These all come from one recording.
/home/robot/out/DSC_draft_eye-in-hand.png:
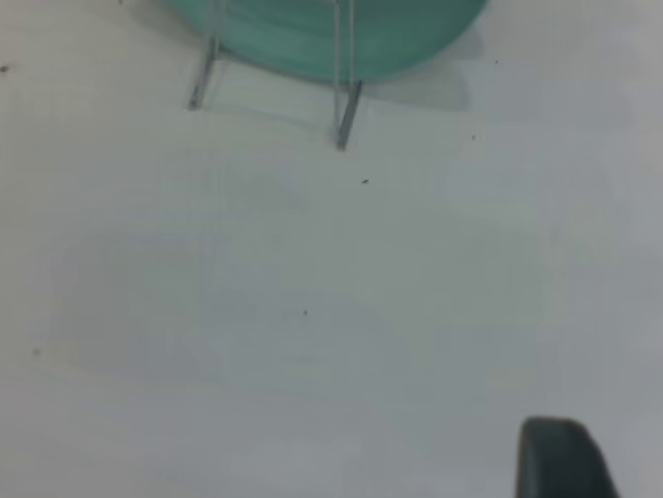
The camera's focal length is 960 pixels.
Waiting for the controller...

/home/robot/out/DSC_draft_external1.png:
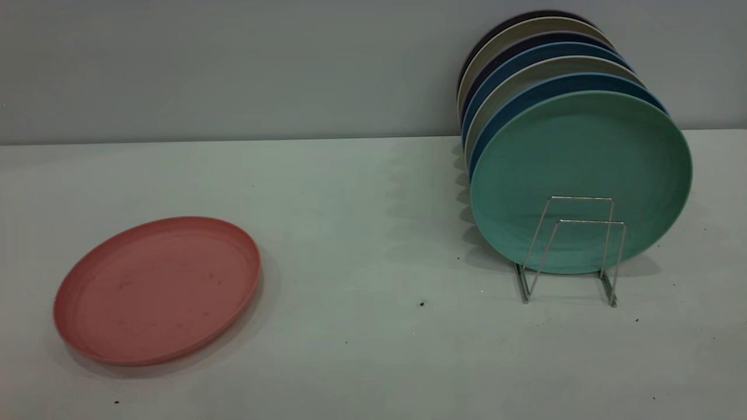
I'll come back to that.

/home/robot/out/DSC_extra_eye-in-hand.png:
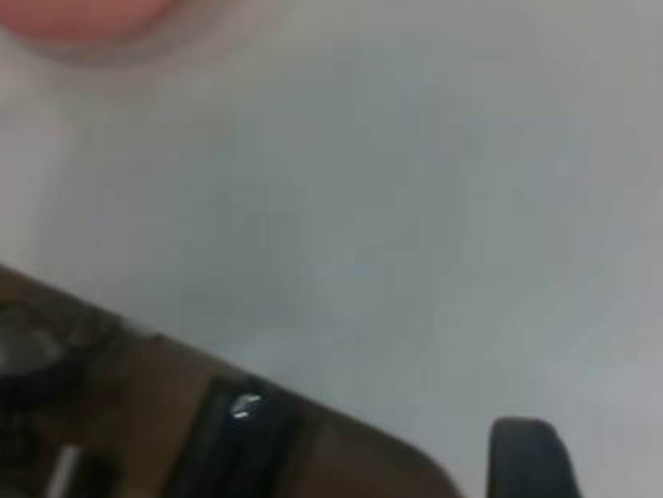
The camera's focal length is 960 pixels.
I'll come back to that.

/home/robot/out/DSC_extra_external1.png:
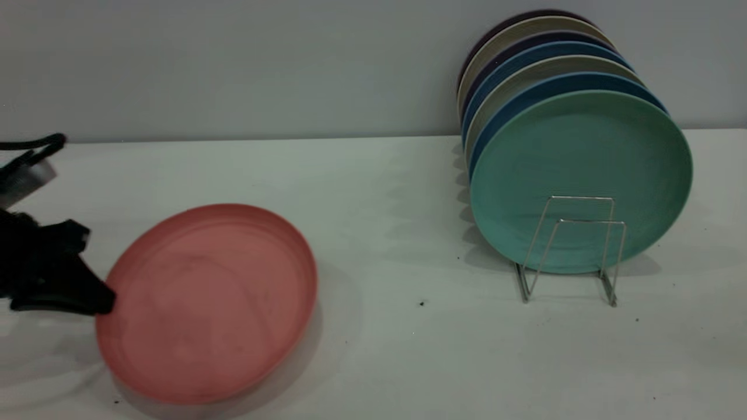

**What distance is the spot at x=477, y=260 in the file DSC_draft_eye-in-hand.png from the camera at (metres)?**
0.499 meters

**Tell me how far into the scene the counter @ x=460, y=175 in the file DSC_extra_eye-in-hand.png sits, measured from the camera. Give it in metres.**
0.451 meters

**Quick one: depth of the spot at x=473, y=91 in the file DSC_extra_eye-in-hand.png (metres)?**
0.460 meters

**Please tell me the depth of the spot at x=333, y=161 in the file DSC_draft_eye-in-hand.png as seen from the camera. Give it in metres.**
0.522 meters

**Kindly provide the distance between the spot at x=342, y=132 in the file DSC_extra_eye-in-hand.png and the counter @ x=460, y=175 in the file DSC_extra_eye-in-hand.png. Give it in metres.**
0.064 meters

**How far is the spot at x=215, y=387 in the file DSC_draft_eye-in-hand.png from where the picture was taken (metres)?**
0.449 meters

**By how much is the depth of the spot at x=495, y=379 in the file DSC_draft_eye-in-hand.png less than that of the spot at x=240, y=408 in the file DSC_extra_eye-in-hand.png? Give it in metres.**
0.918 meters

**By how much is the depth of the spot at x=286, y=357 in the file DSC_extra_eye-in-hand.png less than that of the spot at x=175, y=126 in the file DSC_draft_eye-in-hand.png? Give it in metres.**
0.071 meters

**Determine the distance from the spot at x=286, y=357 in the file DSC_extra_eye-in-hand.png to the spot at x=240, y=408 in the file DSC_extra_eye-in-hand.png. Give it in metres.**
0.953 meters

